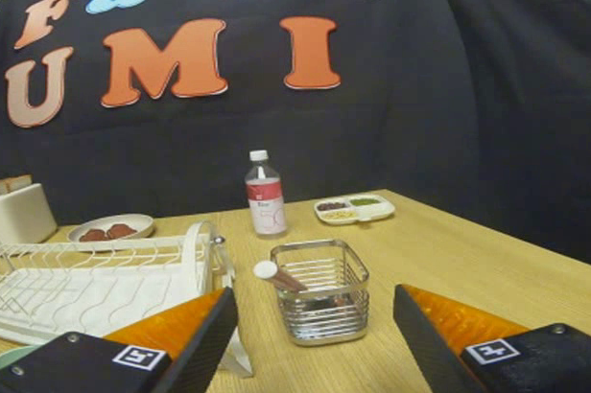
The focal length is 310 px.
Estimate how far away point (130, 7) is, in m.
0.659
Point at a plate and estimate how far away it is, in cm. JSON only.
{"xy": [365, 207], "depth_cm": 63.8}
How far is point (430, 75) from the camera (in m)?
0.852
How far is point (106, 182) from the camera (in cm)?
73.6
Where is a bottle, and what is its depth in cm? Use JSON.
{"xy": [262, 180], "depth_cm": 52.8}
